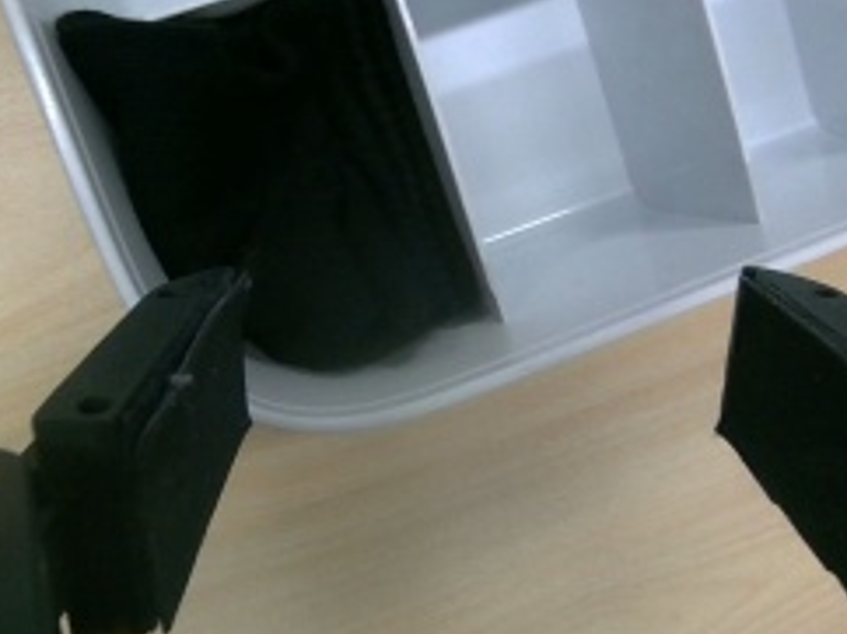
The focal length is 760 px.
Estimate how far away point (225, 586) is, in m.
0.204
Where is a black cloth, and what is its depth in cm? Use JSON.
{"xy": [253, 99], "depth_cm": 14.5}
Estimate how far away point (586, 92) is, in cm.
20.7
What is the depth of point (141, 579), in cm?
6.9
